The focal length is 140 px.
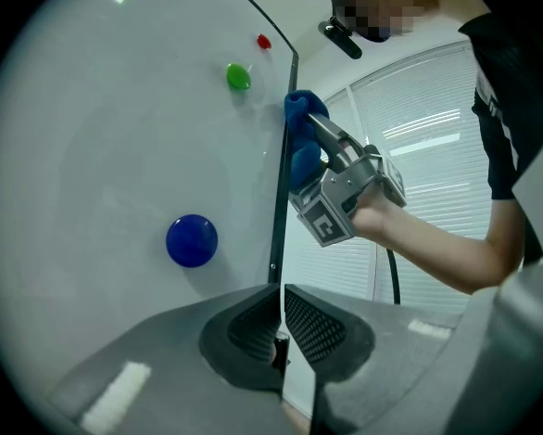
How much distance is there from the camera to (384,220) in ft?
0.435

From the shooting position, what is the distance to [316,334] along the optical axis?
0.066m

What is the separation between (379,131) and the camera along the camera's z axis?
0.531 meters

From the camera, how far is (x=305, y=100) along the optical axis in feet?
0.416

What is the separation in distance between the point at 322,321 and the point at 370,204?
0.131 metres

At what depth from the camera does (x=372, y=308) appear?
0.192 ft

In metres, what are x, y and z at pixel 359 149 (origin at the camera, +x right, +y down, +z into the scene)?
(0.105, -0.081, 0.139)

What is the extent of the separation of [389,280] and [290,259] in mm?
571

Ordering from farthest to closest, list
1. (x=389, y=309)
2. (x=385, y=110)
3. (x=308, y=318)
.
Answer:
(x=385, y=110) → (x=308, y=318) → (x=389, y=309)

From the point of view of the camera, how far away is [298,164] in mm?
157

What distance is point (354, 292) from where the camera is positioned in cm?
51.8

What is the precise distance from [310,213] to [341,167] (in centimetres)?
6.6

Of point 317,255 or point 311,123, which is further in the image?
point 317,255

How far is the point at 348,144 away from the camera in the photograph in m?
0.140

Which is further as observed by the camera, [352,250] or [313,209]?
[352,250]

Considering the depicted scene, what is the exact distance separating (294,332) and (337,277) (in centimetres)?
62.2

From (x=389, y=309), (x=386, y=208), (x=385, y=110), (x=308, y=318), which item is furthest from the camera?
(x=385, y=110)

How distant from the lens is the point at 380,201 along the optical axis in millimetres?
132

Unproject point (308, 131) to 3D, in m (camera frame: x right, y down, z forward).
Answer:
(0.043, -0.103, 0.146)

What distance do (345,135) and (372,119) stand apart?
2.549 feet

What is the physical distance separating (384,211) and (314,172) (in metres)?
0.096

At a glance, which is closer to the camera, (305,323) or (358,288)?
(305,323)

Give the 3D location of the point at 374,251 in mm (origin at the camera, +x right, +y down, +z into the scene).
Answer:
(419, 144, 480)
